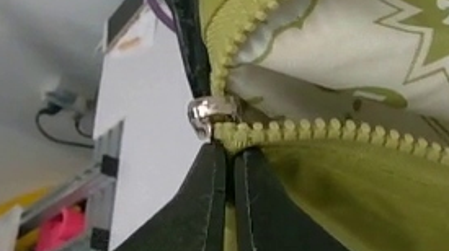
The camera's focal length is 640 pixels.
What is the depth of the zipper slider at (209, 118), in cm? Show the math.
True span ≈ 1.2 cm
Edge pixels: (188, 118), (239, 118)
Span in the image = 239 - 188 = 51 px
Depth = focal length * true span / span in the image = 640 * 1.2 / 51 = 15.1 cm
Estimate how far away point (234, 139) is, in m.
0.139
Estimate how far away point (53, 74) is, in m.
1.377
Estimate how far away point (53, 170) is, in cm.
170.8
